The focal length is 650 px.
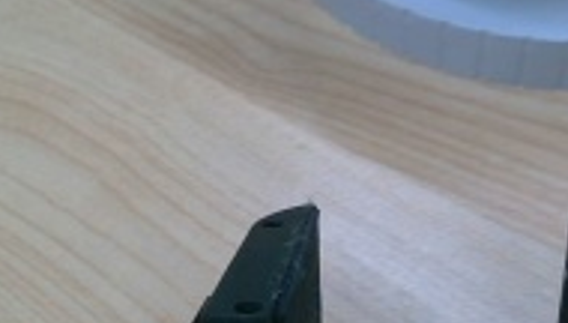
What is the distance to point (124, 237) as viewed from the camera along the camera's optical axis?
147 mm

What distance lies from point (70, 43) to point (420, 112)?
0.321 ft

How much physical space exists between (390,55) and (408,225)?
5.4 cm

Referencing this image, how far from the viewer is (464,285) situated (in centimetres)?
12.6

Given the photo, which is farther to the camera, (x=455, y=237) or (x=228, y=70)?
(x=228, y=70)

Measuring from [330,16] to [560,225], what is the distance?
3.46 inches

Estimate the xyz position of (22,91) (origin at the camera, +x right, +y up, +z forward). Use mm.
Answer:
(-66, 17, 182)

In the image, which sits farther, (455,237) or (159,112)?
(159,112)

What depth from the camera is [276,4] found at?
0.627 feet

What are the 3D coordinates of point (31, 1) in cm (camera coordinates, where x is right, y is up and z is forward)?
(-7.1, 4.5, 20.7)

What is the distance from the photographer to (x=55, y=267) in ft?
0.476

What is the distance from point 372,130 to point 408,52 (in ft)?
0.085

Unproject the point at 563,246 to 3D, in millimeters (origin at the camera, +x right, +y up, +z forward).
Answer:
(58, -17, 128)

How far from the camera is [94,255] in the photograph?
0.478 ft

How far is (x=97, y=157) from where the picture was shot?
16.4 centimetres

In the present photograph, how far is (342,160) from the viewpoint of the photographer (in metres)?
0.152

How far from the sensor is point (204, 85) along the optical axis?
17.4 centimetres

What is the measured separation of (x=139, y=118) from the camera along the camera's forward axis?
0.557 feet

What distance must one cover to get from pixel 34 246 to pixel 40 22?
7.7 centimetres

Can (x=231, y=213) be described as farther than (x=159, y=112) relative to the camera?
No

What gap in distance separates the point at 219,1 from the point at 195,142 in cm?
5.3
